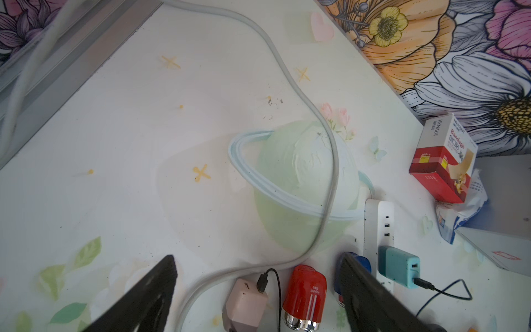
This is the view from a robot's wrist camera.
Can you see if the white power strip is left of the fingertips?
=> Nope.
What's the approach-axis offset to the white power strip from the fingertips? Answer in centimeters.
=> 15.9 cm.
